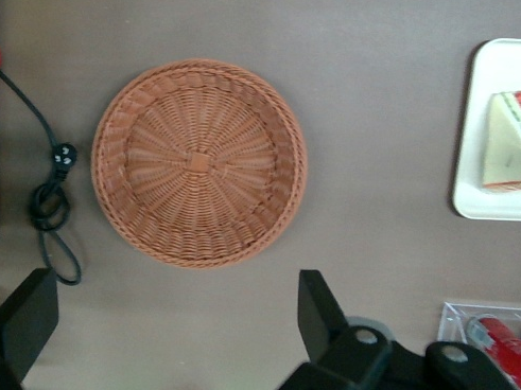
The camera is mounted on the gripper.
Hit the tray near (x=498, y=201) sideways toward the nearest side edge of the frame. Which way is that, left or right?
A) right
B) left
Answer: A) right
Assuming x increases rightward, does the tray near (x=498, y=201) have a smaller x-coordinate than the image's centre pixel?
A) yes
B) no
Answer: B) no
Drag the sandwich horizontally toward the nearest side edge of the frame. Which of its sides is at the back, right or left?
A) right
B) left
Answer: B) left
